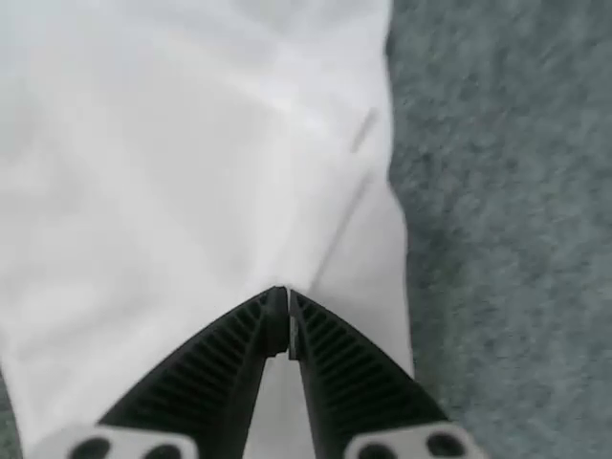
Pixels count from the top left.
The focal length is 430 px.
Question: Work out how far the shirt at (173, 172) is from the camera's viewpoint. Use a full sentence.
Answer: Looking through the camera, the shirt at (173, 172) is about 131 mm away.

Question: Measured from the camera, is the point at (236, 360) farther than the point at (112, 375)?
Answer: no

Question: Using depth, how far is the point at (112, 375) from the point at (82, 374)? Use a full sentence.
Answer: In the real scene, the point at (112, 375) and the point at (82, 374) are separated by 9 mm, point to point.

